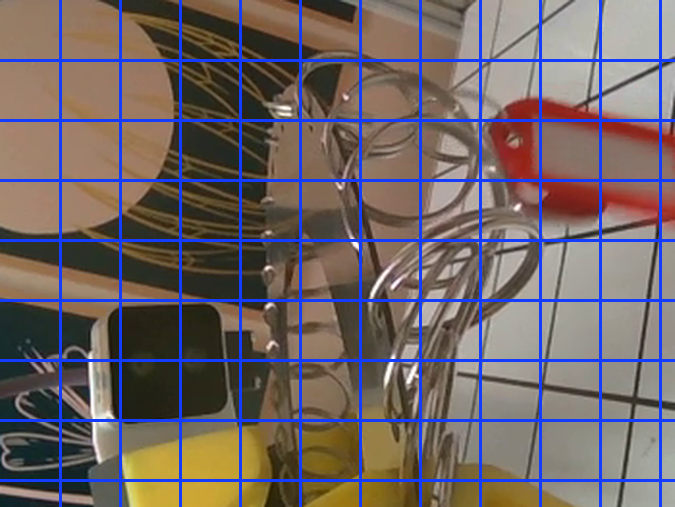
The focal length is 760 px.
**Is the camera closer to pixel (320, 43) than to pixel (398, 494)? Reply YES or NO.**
NO.

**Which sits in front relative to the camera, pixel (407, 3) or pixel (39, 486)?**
pixel (39, 486)

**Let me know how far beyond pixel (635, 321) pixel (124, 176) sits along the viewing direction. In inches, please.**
16.5

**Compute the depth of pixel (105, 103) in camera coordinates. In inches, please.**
32.6

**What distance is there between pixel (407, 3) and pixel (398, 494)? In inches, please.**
34.5

